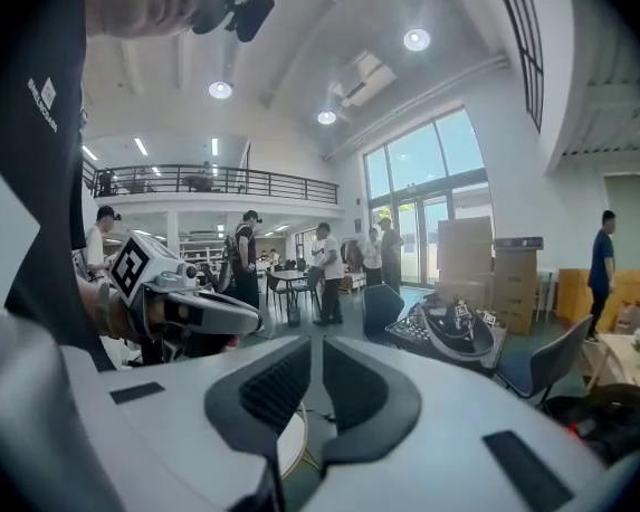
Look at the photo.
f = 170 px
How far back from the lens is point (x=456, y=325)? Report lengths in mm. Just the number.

656

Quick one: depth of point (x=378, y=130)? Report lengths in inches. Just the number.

168.7

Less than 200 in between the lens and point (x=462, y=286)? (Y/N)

Y

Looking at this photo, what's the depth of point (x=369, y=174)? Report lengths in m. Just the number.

5.301

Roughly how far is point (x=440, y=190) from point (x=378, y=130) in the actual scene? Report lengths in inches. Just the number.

105.5

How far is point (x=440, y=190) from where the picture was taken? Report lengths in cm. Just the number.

340.3

